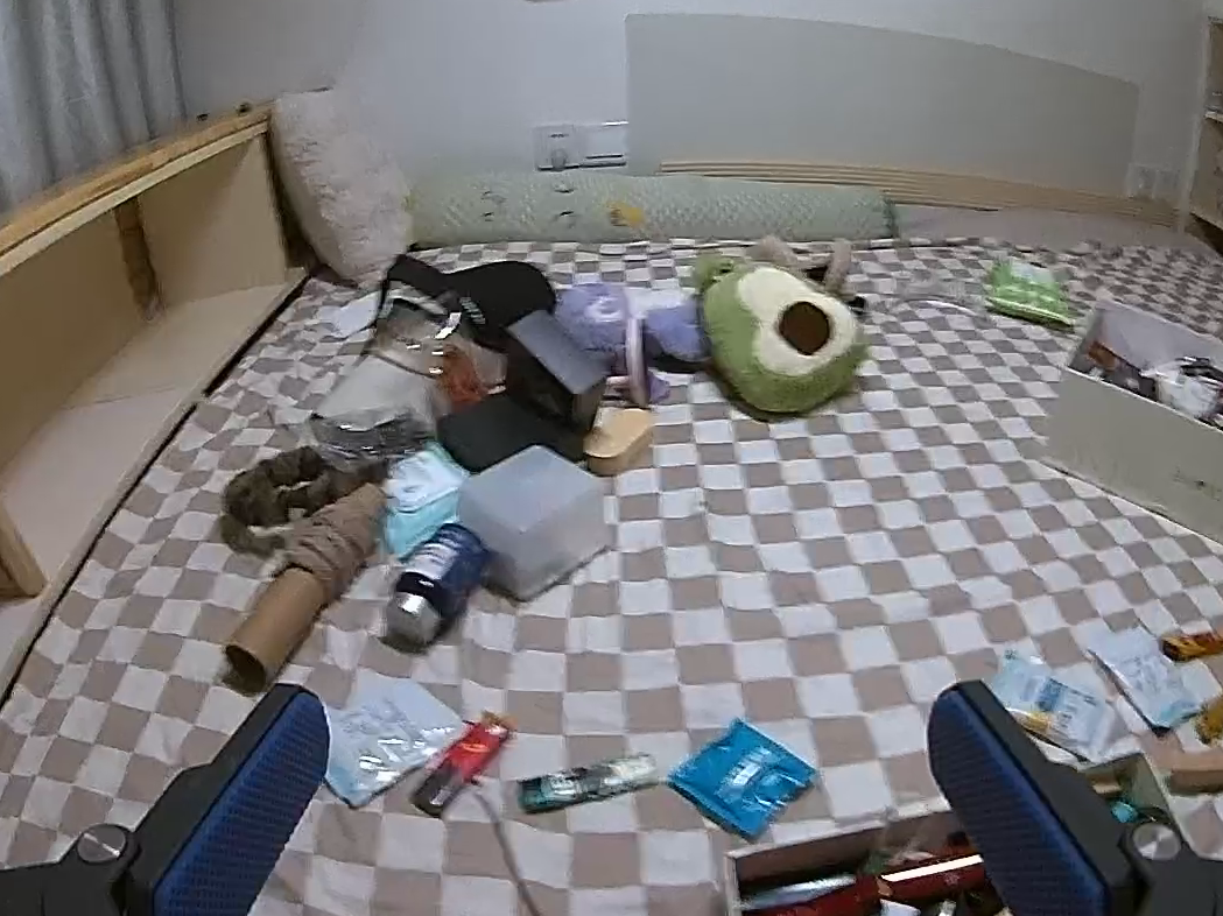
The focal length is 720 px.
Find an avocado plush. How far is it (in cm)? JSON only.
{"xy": [788, 345], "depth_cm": 72.7}
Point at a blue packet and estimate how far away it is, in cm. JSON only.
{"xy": [743, 776], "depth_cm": 39.9}
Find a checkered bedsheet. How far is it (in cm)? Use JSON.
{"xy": [807, 577], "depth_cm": 56.0}
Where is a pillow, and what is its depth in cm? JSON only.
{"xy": [348, 198], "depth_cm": 98.0}
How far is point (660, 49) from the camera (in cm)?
114.8
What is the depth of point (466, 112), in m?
1.201
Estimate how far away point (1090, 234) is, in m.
1.232
